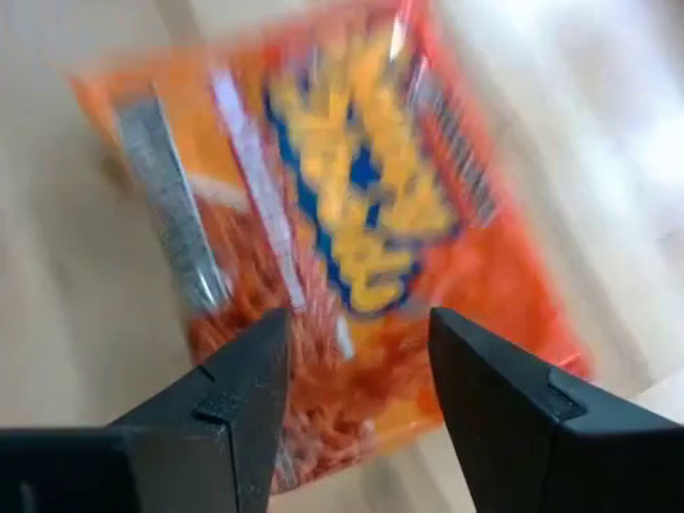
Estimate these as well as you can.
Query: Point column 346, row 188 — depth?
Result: 13.7 centimeters.
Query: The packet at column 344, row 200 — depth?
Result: 13.6 centimeters.
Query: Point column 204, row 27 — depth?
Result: 18.0 centimeters.
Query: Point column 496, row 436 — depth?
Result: 7.4 centimeters.
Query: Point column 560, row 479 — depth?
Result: 5.8 centimeters.
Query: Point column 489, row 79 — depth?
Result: 19.7 centimeters.
